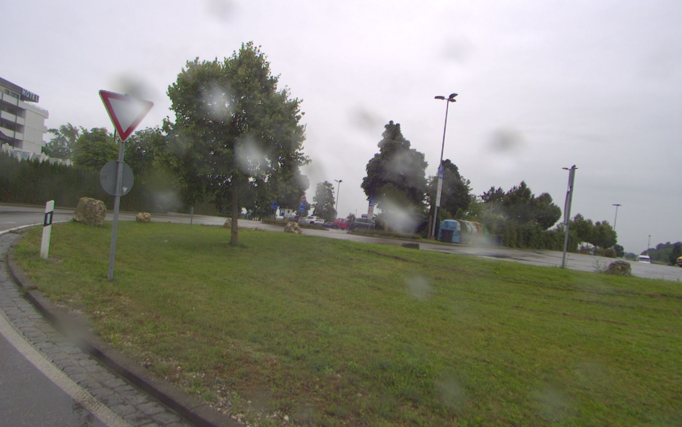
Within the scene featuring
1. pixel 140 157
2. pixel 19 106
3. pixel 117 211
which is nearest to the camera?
pixel 117 211

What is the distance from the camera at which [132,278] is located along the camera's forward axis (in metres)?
7.36

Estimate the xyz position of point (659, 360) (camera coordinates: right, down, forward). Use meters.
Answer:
(4.23, 1.89, 5.67)

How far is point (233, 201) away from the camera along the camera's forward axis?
1344 centimetres

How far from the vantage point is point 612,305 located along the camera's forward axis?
847cm

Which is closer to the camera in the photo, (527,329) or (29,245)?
(527,329)

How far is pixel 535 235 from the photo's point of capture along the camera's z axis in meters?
45.0

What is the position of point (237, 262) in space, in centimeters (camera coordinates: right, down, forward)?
(-247, 111, 978)

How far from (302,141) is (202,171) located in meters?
2.72

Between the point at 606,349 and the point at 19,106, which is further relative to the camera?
the point at 19,106

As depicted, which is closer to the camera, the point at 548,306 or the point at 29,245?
the point at 548,306

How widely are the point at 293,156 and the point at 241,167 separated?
259cm

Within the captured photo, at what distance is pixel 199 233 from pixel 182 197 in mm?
4261

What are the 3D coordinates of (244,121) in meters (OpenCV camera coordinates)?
(-2.66, -2.42, 11.47)

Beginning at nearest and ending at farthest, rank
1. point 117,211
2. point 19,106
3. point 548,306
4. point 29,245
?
1. point 548,306
2. point 29,245
3. point 117,211
4. point 19,106

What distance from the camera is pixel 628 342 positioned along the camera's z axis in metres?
6.31

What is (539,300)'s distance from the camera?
27.8 ft

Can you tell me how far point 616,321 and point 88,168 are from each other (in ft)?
112

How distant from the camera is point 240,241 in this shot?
12464 millimetres

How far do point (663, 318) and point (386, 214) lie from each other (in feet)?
73.9

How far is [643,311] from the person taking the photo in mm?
8201

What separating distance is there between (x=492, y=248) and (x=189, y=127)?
25917 millimetres

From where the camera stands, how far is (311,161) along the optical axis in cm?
1259
